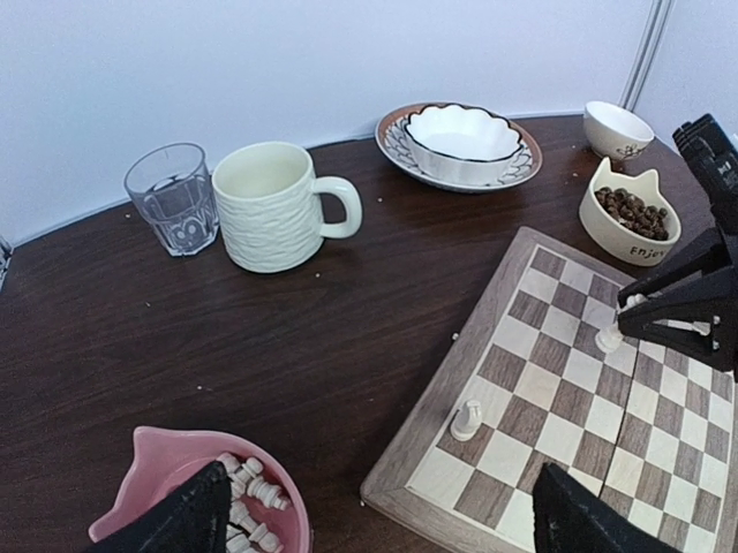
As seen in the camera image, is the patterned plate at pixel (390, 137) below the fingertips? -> No
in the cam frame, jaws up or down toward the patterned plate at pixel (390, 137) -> Up
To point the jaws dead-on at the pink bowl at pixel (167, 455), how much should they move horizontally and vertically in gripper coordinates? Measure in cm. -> 14.1 cm left, then 10.2 cm down
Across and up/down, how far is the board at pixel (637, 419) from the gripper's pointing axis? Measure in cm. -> 19.3 cm right, then 10.3 cm down
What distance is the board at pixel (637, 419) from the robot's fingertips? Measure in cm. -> 24.6 cm
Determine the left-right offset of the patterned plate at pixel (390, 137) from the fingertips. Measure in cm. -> 0.8 cm right
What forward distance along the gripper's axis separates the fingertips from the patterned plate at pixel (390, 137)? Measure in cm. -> 43.2 cm
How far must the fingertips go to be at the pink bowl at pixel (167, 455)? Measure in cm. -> 19.4 cm
